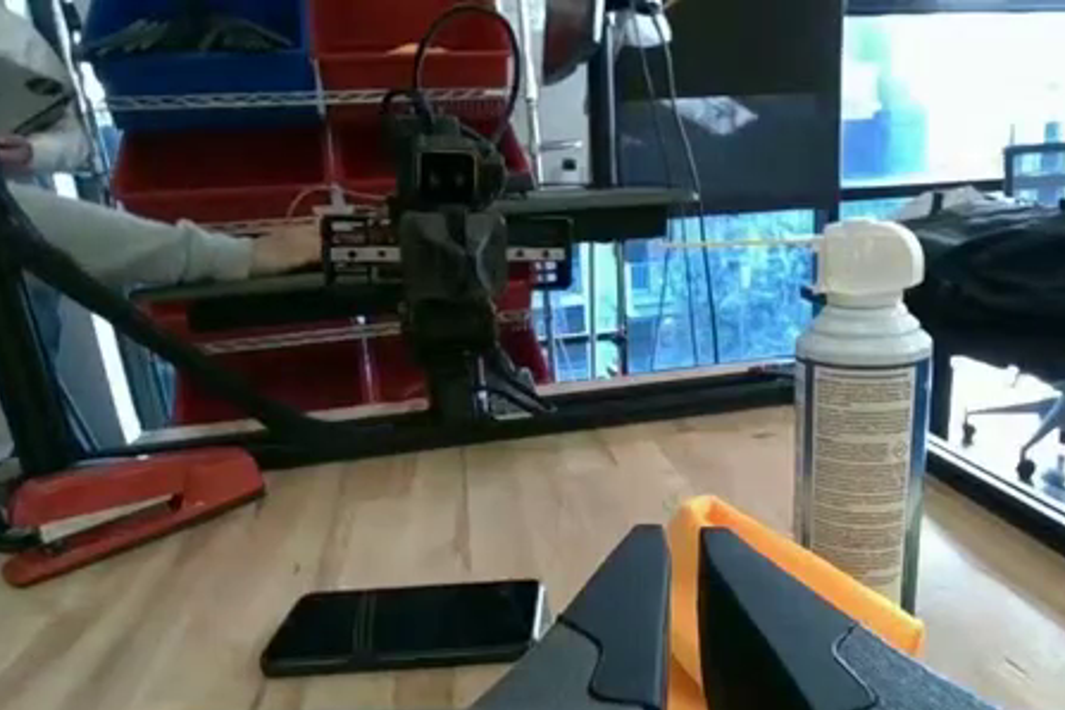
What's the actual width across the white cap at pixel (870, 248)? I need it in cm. My estimate is 4.5 cm.
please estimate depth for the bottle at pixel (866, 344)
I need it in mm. Depth: 355 mm.
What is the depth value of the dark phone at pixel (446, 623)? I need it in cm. The camera is 43.9 cm from the dark phone at pixel (446, 623).
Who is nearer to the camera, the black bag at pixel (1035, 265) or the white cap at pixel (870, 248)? The white cap, I think.
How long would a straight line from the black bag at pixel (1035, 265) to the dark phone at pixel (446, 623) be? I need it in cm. Close to 115.1 cm.
